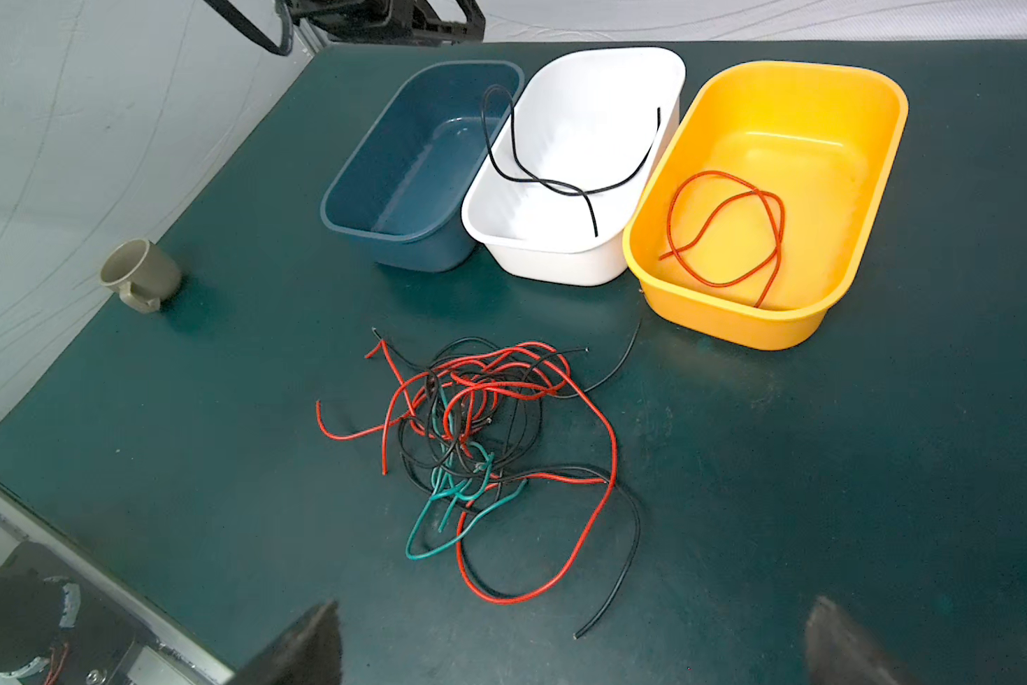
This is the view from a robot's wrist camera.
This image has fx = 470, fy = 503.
Out of the blue tub at pixel [403, 180] and the yellow tub at pixel [799, 128], the one further from the camera is the blue tub.
Edge to edge, the beige cup spans 8.2cm.
The distance between the camera and the beige cup comes out to 53.7cm.
The white tub at pixel [589, 105] is at a depth of 52.8cm.
